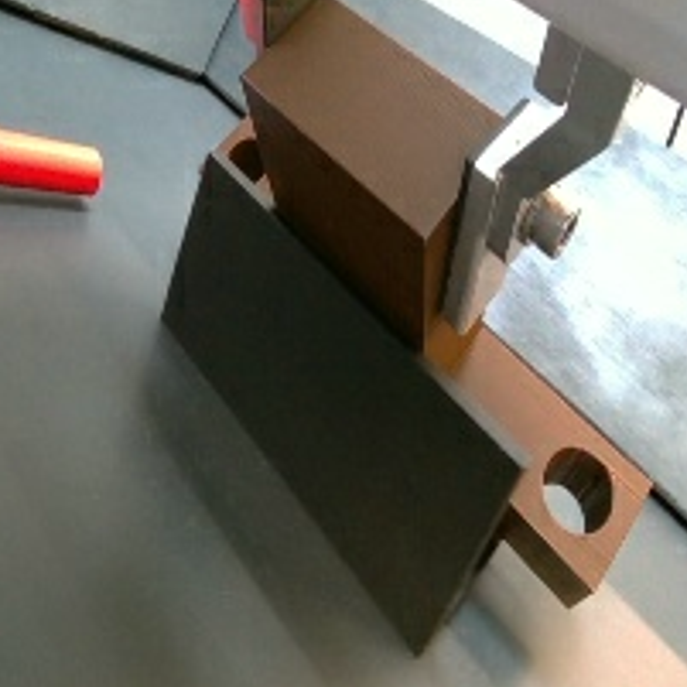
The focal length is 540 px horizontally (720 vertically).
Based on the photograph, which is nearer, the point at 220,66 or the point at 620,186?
the point at 620,186

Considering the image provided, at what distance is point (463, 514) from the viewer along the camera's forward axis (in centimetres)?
13.1

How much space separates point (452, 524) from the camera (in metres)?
0.13

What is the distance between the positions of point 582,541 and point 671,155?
34.5 cm

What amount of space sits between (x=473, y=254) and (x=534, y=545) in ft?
0.25

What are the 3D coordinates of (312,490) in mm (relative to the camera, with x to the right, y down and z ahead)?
(-9, 32, 155)

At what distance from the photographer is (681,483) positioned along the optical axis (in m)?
0.31

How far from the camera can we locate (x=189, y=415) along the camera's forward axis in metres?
0.16

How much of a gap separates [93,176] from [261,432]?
0.369 ft

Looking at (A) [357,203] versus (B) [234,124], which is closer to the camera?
(A) [357,203]

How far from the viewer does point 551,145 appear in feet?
0.31

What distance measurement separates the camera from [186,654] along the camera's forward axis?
0.11m

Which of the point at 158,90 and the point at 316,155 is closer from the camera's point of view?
the point at 316,155

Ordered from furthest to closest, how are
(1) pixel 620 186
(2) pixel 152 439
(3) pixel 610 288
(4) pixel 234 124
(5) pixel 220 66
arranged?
(5) pixel 220 66 → (4) pixel 234 124 → (1) pixel 620 186 → (3) pixel 610 288 → (2) pixel 152 439

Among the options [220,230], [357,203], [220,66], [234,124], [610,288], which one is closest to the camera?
[357,203]

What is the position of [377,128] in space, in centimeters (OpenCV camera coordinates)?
(0.8, -3.8, 12.3)

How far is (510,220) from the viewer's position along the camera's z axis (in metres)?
0.10

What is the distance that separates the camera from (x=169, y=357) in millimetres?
175

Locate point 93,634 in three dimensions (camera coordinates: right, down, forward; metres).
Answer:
(-0.047, 0.041, 0.102)

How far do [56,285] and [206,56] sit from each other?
37.4 cm

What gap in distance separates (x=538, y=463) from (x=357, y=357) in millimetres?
61

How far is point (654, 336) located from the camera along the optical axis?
1.142 ft
